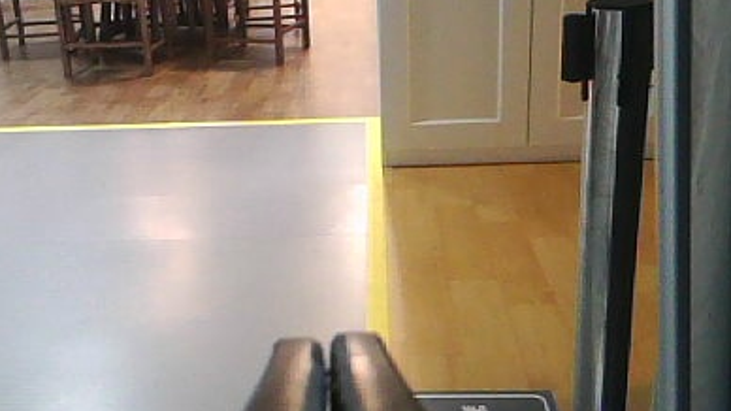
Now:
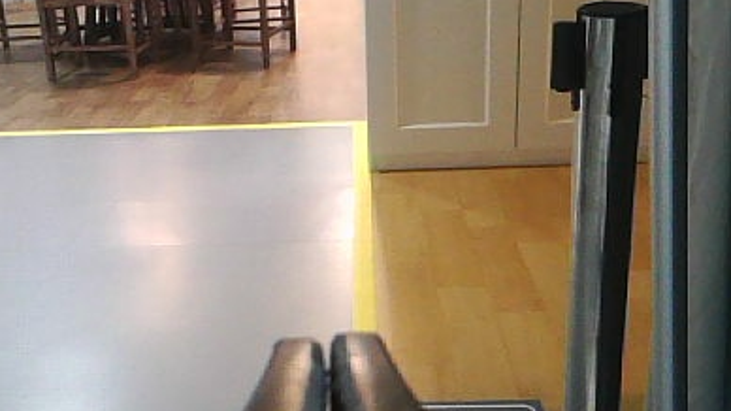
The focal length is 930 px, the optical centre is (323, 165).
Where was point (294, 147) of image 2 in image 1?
[308, 143]
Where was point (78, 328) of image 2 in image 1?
[94, 319]
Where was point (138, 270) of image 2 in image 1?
[153, 263]
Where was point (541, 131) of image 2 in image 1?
[553, 127]
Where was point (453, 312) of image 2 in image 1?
[464, 305]
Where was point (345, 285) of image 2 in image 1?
[358, 279]
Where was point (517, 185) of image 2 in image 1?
[528, 182]
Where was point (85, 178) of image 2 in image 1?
[101, 173]
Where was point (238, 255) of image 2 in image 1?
[252, 249]
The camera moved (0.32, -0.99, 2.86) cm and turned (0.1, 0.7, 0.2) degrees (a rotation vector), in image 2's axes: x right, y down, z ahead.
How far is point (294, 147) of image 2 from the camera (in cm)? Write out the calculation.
Match in image 1: (308, 143)
Lens distortion: small
Corrected for the turn = (308, 143) rotated by (-0.1, -0.7, -0.2) degrees = (297, 145)
Parallax in x = 297 - 294 = 3 px, too small to triangulate
Depth by eye ≈ 339.3 cm
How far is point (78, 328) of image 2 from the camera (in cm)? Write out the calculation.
Match in image 1: (94, 319)
Lens distortion: small
Corrected for the turn = (94, 319) rotated by (-0.1, -0.7, -0.2) degrees = (82, 322)
Parallax in y = 322 - 328 = -6 px, too small to triangulate
Depth by eye ≈ 218.3 cm
